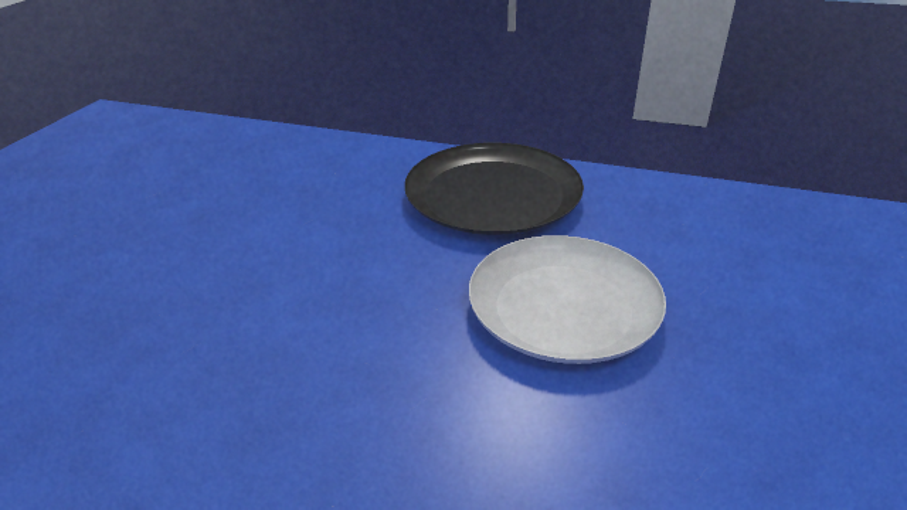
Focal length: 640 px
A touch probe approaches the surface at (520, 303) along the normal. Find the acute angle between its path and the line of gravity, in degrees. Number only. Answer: 0
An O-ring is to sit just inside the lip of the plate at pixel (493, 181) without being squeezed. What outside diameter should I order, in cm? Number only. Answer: 24.3
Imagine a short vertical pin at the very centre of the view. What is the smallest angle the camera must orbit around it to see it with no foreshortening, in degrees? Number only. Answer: 36
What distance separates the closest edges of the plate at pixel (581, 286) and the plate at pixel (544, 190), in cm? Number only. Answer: 2.3
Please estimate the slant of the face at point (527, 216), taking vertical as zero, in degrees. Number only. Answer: 90
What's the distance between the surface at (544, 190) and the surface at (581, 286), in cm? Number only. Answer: 21.3
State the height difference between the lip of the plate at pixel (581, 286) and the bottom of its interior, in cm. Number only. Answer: 2.3
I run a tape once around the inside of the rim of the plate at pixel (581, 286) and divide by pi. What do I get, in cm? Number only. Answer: 20.3
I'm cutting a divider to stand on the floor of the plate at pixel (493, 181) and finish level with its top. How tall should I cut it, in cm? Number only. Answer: 1.8
